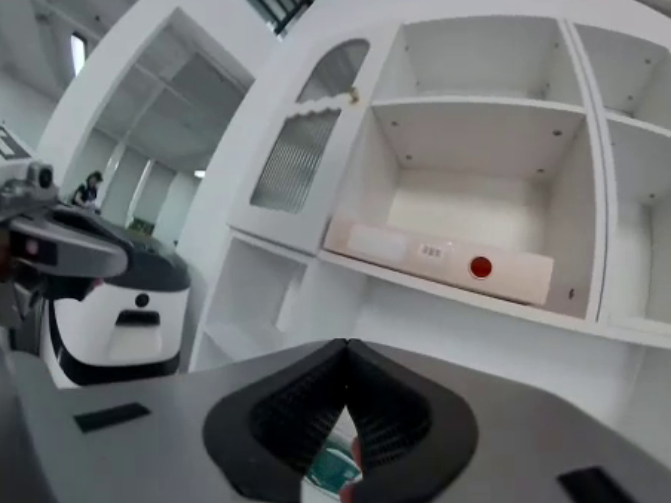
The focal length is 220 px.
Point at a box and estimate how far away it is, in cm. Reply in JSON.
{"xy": [446, 258], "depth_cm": 26.5}
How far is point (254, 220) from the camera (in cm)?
45.3
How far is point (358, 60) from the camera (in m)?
0.47
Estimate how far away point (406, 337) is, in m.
0.48
